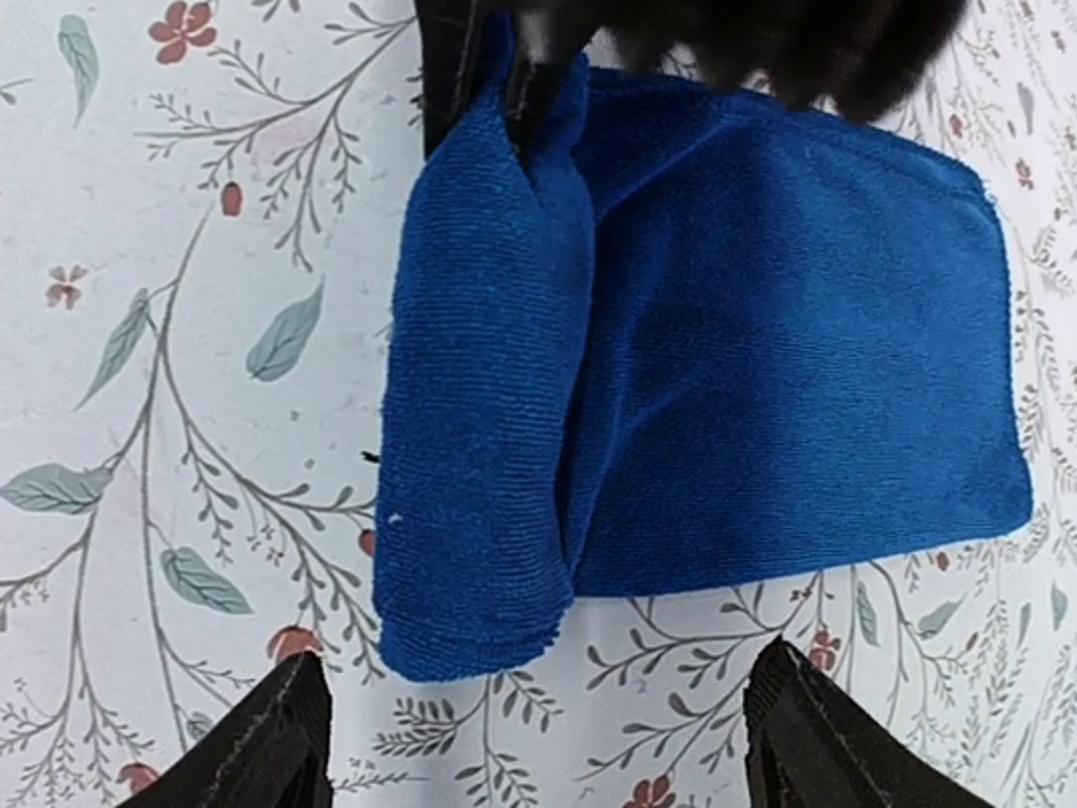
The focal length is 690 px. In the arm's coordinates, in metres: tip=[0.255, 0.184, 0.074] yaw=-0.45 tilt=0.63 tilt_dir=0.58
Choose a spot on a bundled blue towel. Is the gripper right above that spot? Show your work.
Bundled blue towel: pixel (699, 357)
Spot straight below the gripper: (497, 642)
Offset right in the picture ~ 0.069 m
Offset up in the picture ~ 0.053 m
Picture right, in the arm's axes = (cos(yaw), sin(yaw)) = (cos(-0.45), sin(-0.45)) = (0.900, -0.435)
Picture up, in the arm's axes = (-sin(yaw), cos(yaw)) = (0.435, 0.900)
Move = offset right * picture right + offset up * picture up = 0.069 * (0.900, -0.435) + 0.053 * (0.435, 0.900) = (0.085, 0.018) m
New position = tip + move = (0.255, 0.184) + (0.085, 0.018) = (0.340, 0.202) m
Length of the move = sqrt(0.085**2 + 0.018**2) = 0.087 m
Lined up (within 0.02 m)? 0.087 >= 0.02, so no
